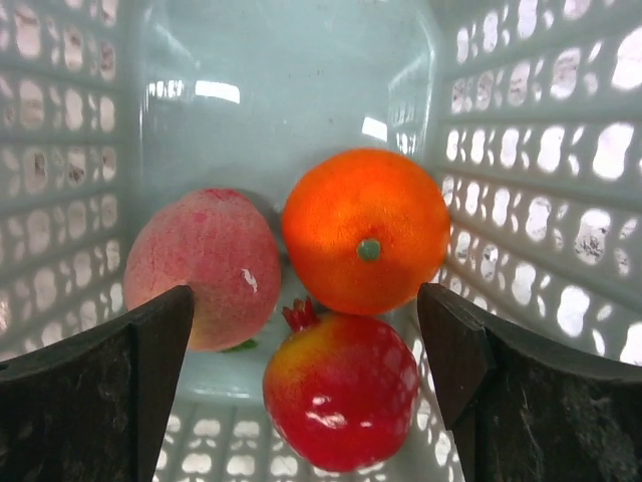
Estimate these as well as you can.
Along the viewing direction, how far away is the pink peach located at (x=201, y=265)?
The camera is 0.154 metres from the pink peach located at (x=201, y=265).

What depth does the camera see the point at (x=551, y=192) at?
Close to 0.123 metres.

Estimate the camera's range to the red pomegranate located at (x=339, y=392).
It's about 0.164 metres away.

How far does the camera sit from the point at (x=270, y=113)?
0.204 metres from the camera.

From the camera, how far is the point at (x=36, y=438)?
That's 0.066 metres.

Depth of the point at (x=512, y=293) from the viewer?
Looks like 0.139 metres.

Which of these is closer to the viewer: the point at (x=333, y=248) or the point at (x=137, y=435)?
It looks like the point at (x=137, y=435) is nearer.

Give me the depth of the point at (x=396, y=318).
0.228 metres.

